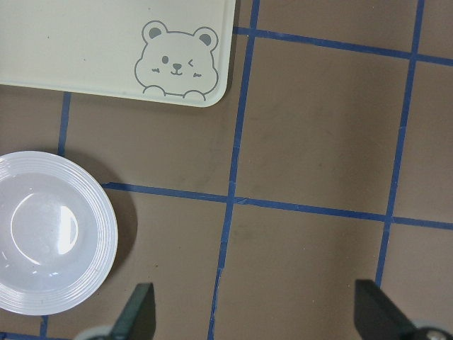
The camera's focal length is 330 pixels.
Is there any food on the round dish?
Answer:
No, it's empty.
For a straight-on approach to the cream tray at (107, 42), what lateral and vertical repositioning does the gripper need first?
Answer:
0.182 meters left, then 0.207 meters up
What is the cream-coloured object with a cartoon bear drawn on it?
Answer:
It looks like a shallow tray with rounded corners.
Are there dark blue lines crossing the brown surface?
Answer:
Yes, they form a grid.
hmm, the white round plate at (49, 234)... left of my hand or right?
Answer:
left
